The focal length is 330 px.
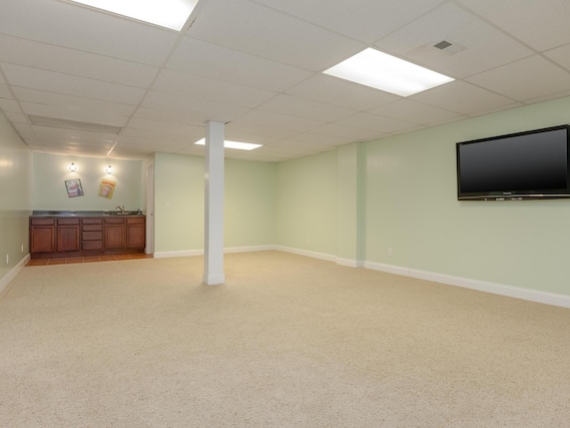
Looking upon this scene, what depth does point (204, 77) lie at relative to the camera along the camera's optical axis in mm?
3216

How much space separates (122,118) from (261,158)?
4.04 metres

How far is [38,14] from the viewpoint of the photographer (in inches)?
84.3

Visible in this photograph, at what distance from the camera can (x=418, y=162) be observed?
5395 mm

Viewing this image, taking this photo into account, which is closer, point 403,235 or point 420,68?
point 420,68

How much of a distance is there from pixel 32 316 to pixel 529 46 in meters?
5.06

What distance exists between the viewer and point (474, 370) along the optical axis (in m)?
2.32

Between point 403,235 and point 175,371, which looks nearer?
point 175,371

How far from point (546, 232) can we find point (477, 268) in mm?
933

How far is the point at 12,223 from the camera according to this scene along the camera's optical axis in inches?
196

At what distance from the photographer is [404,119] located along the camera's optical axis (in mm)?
4758

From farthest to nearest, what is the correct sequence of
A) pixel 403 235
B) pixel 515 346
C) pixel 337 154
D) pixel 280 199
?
pixel 280 199 → pixel 337 154 → pixel 403 235 → pixel 515 346

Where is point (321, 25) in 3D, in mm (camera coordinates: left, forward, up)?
(-251, 2338, 1321)

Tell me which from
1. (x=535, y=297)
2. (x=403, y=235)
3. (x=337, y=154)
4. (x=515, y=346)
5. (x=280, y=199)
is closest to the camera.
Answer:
(x=515, y=346)

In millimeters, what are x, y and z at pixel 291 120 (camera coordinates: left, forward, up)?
(-81, 4740, 1329)

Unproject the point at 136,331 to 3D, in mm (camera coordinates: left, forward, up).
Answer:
(1323, 2914, -1044)

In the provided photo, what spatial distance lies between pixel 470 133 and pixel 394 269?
240 centimetres

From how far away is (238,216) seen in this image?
835 centimetres

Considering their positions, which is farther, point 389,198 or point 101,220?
point 101,220

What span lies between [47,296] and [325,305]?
3.39 meters

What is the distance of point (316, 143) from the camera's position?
252 inches

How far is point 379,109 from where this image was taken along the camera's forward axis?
4.28 meters

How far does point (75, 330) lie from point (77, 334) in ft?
0.39
